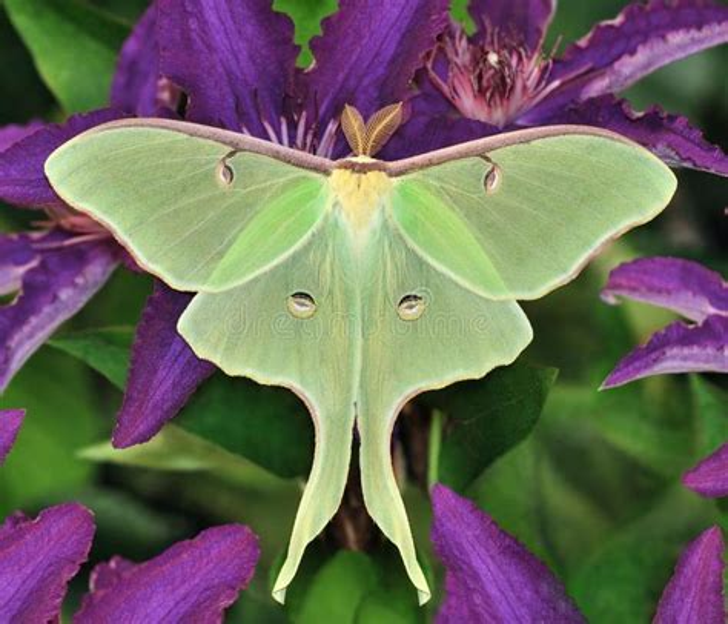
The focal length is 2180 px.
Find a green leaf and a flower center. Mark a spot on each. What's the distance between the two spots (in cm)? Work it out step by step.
Green leaf: at (217, 404), depth ~ 39.6 cm
Flower center: at (489, 76), depth ~ 38.5 cm
Difference across the image ~ 7.6 cm
Depth difference = 39.6 - 38.5 = 1.1 cm
Distance = sqrt(difference across the image**2 + depth difference**2) = sqrt(7.6**2 + 1.1**2) = 7.7 cm
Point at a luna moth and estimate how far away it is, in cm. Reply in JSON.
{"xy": [360, 266], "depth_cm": 34.7}
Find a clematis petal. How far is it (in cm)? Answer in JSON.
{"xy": [158, 371], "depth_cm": 35.8}
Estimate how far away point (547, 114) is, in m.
0.39
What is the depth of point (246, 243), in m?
0.34
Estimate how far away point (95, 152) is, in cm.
33.6
